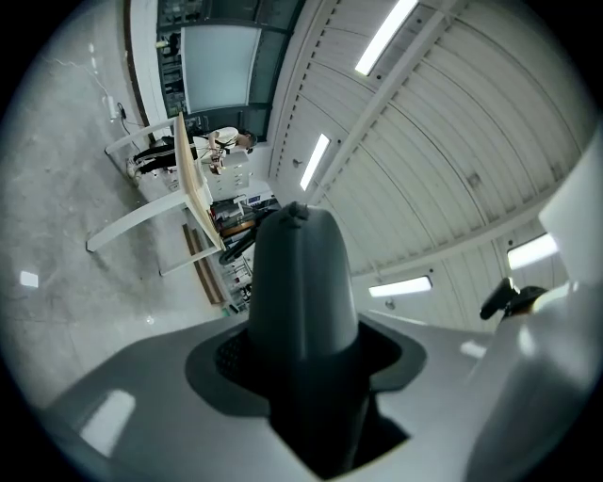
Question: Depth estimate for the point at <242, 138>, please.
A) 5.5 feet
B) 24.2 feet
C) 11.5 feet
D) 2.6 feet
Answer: A

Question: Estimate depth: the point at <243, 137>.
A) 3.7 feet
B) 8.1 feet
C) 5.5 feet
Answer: C

